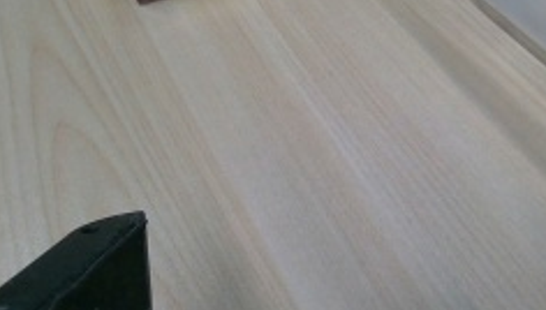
Depth to pixel (135, 188), please. Measure in cm. No need to be exact.
15 centimetres
Give the depth of pixel (114, 146) relative to the camera. Measure in cm. No need to be exact.
16 centimetres
How far is pixel (540, 278) from where the picture was taken? Measure in cm. No need to be exact.
12 centimetres
Which would the camera see as farther away: pixel (70, 40) or pixel (260, 188)?
Pixel (70, 40)
Which is closer: pixel (315, 98), pixel (385, 244)?
Pixel (385, 244)
Distance from pixel (385, 244) to pixel (260, 188)? Measure in cm. No need to be exact.
4 centimetres
